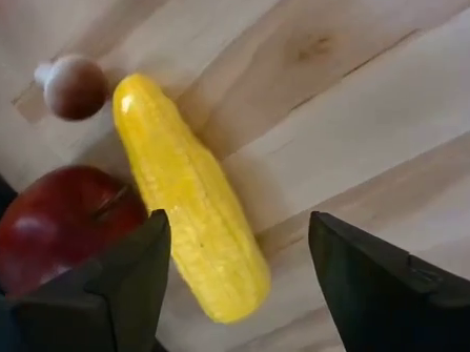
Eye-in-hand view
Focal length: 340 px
Which border of the frame, left or right, lies furthest from the dark red apple? Answer in JSON.
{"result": "right"}
Would swinging the camera left bring the dark red apple closer to the middle of the image? Answer in JSON.
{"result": "yes"}
